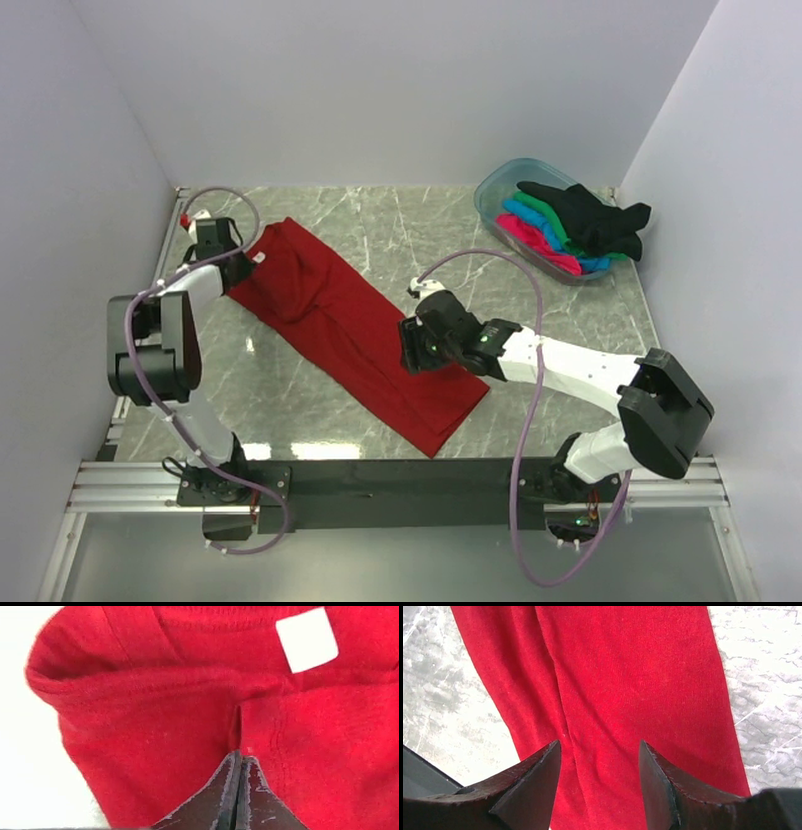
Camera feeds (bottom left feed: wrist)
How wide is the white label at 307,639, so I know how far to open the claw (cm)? I'd say 2.8 cm.
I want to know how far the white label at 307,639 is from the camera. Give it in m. That's 0.200 m.
